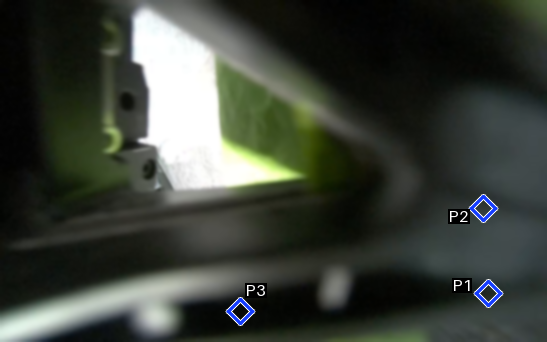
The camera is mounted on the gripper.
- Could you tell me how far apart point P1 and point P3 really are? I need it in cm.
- 3.9 centimetres
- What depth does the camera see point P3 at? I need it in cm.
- 3.1 centimetres
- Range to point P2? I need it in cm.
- 3.0 centimetres
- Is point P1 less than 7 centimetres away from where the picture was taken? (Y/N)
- Y
